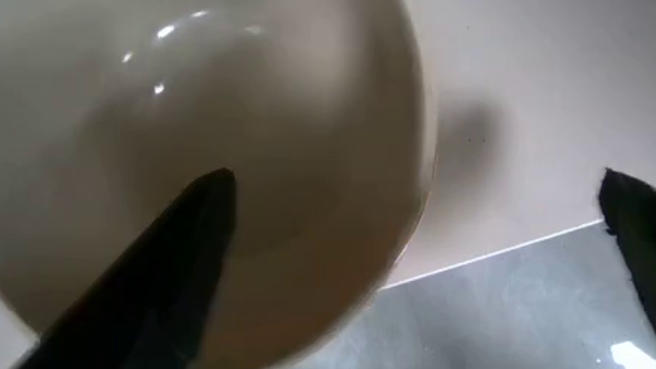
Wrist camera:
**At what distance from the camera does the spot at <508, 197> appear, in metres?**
~0.184 metres

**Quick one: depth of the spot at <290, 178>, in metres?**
~0.213 metres

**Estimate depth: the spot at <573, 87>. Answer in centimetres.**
~17.9 centimetres

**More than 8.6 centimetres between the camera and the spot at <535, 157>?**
yes

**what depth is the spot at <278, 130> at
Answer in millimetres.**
~215 millimetres

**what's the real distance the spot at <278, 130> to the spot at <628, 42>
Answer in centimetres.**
~14.3 centimetres

